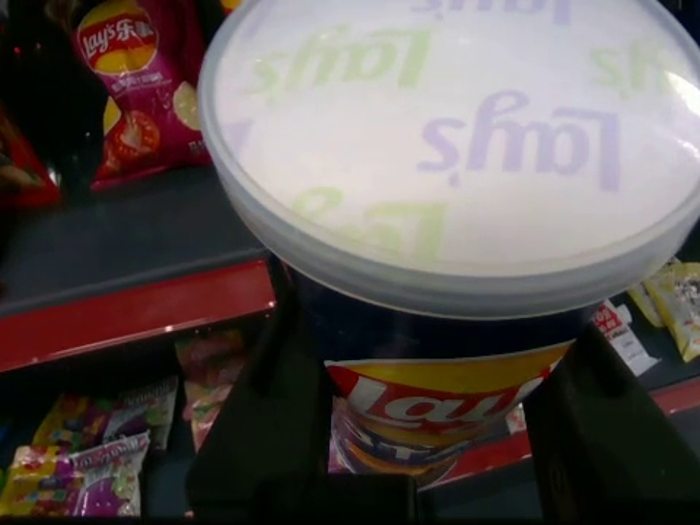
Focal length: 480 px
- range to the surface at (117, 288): 36.5 cm
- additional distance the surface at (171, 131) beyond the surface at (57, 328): 12.1 cm
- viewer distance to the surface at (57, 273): 38.9 cm
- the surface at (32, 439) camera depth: 75.5 cm
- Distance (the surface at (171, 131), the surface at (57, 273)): 17.8 cm
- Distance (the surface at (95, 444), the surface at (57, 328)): 44.1 cm
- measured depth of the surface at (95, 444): 71.6 cm
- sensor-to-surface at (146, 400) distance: 77.3 cm
